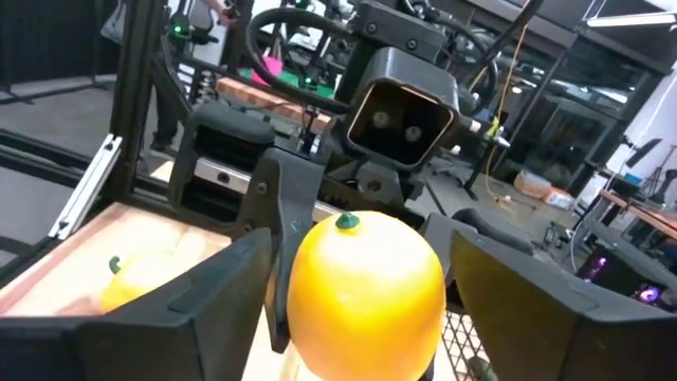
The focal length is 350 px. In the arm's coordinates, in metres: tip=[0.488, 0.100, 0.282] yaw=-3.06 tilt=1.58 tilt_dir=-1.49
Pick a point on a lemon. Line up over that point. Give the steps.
Lemon: at (366, 280)
Where the gripper would land: (369, 247)
Gap right in the image ≈ -0.001 m
Gap up in the image ≈ -0.018 m
Image right, in the arm's axes = (cos(yaw), sin(yaw)) = (cos(-3.06), sin(-3.06)) = (-0.997, -0.082)
Image up, in the arm's axes = (-sin(yaw), cos(yaw)) = (0.082, -0.997)
Move = gap right * image right + gap up * image up = -0.001 * (-0.997, -0.082) + (-0.018) * (0.082, -0.997) = (0.000, 0.018) m
Goal = tip + move = (0.488, 0.100) + (0.000, 0.018) = (0.488, 0.118) m
Distance to move = sqrt(0.000^2 + 0.018^2) = 0.018 m
Lined up already (within 0.02 m)? 0.018 < 0.02, so yes
